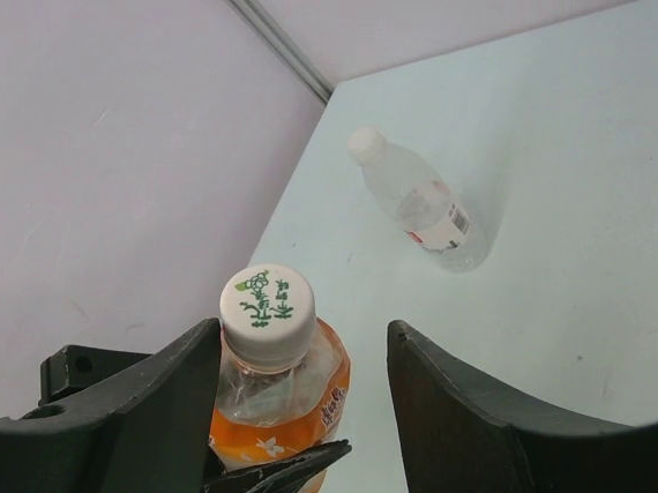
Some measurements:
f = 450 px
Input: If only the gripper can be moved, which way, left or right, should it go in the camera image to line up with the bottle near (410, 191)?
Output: right
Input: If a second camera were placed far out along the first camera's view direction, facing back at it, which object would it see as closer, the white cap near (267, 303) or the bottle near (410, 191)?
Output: the bottle
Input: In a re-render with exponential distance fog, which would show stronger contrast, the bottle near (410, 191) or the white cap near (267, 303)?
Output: the white cap
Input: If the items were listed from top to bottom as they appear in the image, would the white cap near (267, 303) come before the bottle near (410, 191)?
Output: no
